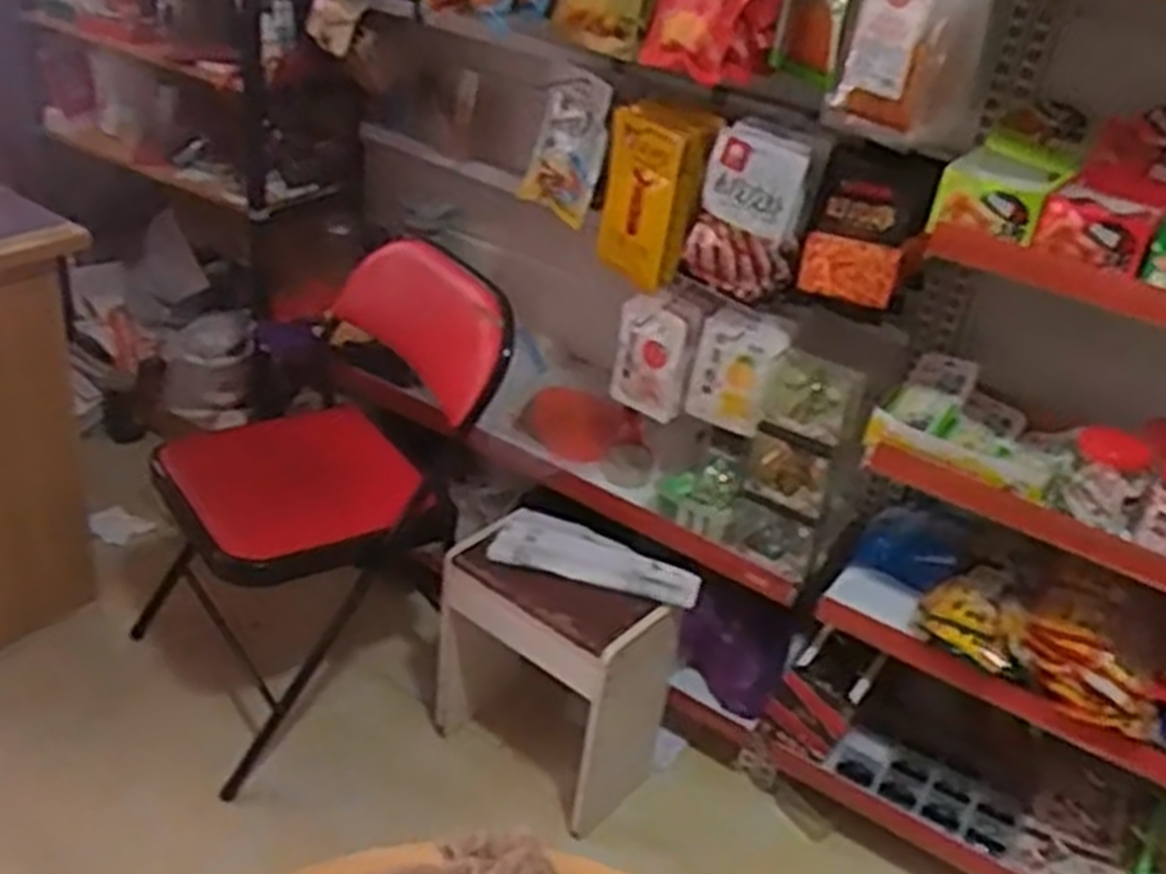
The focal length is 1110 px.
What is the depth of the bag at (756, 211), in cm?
159.2
